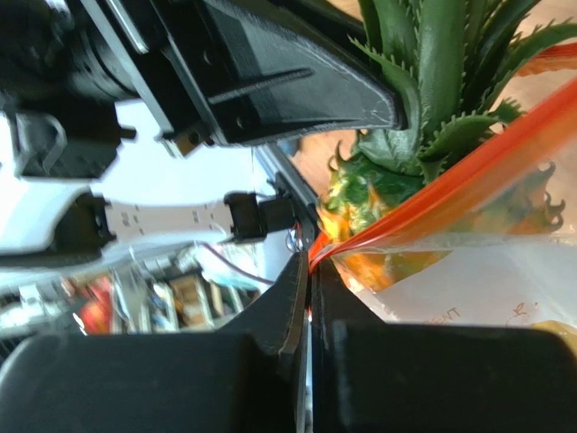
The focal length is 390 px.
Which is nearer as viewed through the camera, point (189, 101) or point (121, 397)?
point (121, 397)

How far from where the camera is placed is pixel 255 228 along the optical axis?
0.672m

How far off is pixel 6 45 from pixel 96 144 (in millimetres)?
82

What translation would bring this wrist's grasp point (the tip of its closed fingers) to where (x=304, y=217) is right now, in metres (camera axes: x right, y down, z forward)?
(0.022, -0.015, 0.534)

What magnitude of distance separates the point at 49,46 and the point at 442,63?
0.192m

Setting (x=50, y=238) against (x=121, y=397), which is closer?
(x=121, y=397)

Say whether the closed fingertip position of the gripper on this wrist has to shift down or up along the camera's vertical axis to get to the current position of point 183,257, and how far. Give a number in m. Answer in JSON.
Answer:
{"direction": "down", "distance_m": 0.098}

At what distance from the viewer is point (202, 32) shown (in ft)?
0.517

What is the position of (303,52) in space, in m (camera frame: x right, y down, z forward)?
(0.006, -0.060, 0.140)

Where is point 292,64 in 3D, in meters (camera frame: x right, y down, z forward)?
(0.002, -0.058, 0.147)

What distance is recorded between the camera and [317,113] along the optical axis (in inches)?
6.13

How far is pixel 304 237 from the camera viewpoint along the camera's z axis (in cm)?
70.8

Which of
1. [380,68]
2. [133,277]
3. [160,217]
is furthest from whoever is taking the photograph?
[133,277]

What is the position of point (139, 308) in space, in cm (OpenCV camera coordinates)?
(-42.1, 26.2, 112.4)

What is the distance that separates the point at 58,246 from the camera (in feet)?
1.478

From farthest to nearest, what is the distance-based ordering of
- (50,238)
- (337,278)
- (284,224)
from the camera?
1. (284,224)
2. (50,238)
3. (337,278)

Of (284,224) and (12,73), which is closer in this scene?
(12,73)

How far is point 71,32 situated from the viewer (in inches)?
7.69

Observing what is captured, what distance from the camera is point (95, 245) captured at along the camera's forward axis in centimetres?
48.4

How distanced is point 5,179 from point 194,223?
291mm

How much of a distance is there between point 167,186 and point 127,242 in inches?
17.79

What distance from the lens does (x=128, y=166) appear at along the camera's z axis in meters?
0.889

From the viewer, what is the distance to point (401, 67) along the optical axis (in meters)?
0.127

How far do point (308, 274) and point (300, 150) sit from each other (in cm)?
54.7

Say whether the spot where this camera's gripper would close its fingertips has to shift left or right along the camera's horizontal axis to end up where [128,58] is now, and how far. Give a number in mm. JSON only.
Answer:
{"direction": "left", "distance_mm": 72}

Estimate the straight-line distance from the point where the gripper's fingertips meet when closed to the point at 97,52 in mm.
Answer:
145

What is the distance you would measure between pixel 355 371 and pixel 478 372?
0.010 metres
